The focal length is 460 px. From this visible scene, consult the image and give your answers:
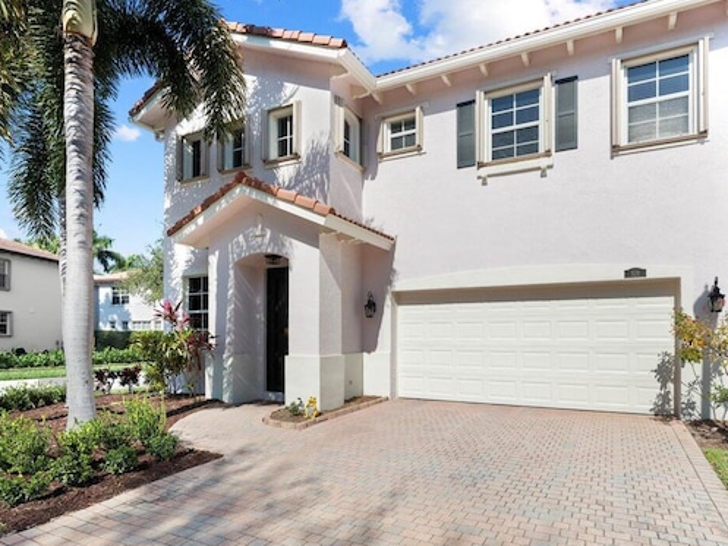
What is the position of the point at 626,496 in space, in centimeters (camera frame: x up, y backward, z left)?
(-249, -485, -292)

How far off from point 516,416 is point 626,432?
6.57ft

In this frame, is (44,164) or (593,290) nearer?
(593,290)

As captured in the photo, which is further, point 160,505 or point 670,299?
point 670,299

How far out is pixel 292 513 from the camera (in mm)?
4792

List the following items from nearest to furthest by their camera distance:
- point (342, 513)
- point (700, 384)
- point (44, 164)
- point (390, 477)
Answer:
point (342, 513) < point (390, 477) < point (700, 384) < point (44, 164)

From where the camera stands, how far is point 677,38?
8517mm

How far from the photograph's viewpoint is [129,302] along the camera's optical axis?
1613 inches

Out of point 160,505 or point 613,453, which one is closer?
point 160,505

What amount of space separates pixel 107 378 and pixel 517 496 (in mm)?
11014

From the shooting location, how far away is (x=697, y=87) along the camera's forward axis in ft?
27.2

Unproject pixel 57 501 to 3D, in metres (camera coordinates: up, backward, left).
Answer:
(-2.52, -5.28, 3.34)

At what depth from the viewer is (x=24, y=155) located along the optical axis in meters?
11.5

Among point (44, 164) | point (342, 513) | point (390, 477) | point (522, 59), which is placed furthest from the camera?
point (44, 164)

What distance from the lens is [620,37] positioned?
8.87 metres

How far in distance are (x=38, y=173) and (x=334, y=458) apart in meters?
10.3

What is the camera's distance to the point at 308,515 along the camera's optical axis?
15.4 feet

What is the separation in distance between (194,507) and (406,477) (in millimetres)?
2432

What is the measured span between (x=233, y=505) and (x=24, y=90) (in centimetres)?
992

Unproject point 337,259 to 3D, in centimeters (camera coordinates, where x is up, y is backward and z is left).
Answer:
(28, -1003, 54)

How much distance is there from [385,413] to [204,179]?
8.05 metres

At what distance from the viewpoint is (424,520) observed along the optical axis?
4.47 meters

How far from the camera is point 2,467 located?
5.69 metres
